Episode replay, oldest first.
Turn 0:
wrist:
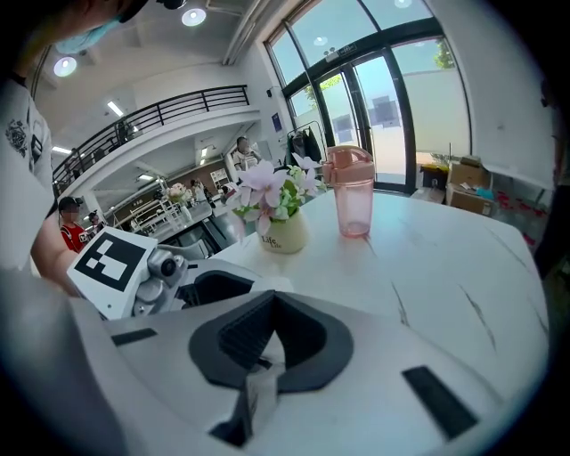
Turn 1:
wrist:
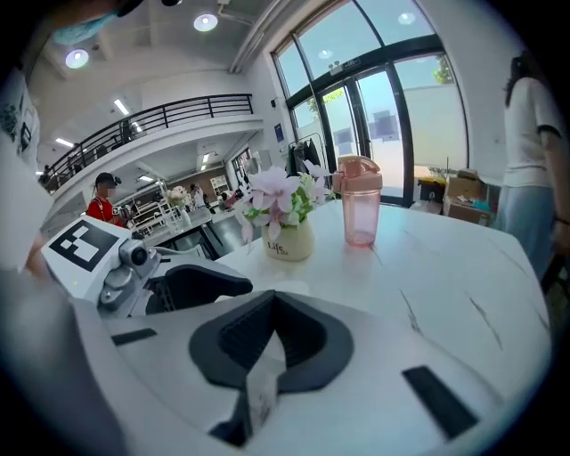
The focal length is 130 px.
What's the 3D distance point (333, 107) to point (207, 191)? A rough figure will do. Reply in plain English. Around 16 ft, point to point.
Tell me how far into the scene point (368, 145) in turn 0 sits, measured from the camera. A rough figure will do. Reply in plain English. Maybe 6 ft.
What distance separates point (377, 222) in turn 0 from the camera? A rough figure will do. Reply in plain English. Its depth is about 1 ft.
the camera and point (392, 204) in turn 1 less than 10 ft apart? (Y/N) Y
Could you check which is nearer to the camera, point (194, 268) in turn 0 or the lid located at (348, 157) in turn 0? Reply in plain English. Going with point (194, 268) in turn 0.
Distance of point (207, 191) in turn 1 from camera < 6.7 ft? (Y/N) N
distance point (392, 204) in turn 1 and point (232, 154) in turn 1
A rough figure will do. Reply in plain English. Around 17 ft.
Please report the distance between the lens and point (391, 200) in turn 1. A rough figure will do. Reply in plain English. I'd estimate 7 ft.
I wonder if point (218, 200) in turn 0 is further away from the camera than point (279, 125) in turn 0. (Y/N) Y
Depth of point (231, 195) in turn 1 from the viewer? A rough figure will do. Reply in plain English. Estimated at 17 ft.
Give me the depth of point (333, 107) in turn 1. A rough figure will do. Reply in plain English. It's about 7 ft away.
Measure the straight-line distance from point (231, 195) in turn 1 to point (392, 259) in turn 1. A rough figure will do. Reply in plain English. About 18 ft, straight-line.
